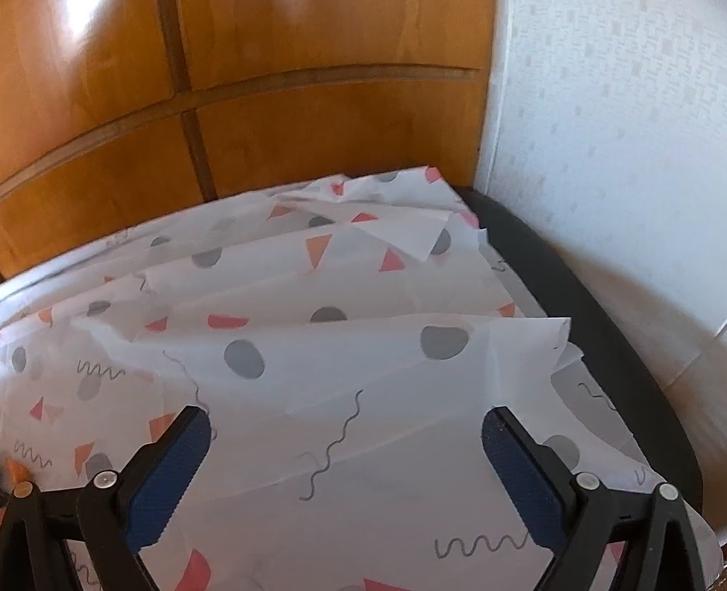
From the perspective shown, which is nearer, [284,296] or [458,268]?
[284,296]

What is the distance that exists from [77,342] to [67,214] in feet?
0.569

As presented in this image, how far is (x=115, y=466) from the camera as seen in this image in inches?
6.92

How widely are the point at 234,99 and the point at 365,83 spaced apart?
0.485 ft

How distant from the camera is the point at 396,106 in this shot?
0.368 m

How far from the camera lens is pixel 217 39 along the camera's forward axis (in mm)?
243

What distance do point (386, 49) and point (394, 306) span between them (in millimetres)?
292

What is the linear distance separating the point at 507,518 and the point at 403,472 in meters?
0.077

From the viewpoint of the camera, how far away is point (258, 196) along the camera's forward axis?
0.369 m

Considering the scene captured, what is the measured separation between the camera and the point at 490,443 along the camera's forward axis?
3.96 inches

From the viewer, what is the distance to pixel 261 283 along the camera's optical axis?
0.954 ft

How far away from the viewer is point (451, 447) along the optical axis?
19.8cm

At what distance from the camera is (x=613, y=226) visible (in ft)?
0.920

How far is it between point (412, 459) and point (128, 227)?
1.318 ft

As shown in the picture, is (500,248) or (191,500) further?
(500,248)

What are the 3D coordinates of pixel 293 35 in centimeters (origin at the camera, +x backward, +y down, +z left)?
(-26.8, -27.1, 6.8)

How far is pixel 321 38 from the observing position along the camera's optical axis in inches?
11.02

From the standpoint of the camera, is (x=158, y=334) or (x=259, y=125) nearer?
(x=158, y=334)

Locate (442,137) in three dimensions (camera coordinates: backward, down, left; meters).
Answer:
(-0.418, -0.216, -0.109)

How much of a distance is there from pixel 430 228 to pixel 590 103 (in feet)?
0.773

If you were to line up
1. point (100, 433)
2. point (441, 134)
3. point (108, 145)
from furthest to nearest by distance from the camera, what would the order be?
point (441, 134) → point (108, 145) → point (100, 433)

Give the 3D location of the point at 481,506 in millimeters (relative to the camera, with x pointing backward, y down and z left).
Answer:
(-171, 130, -75)

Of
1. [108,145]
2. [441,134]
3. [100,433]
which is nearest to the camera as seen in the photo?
[100,433]
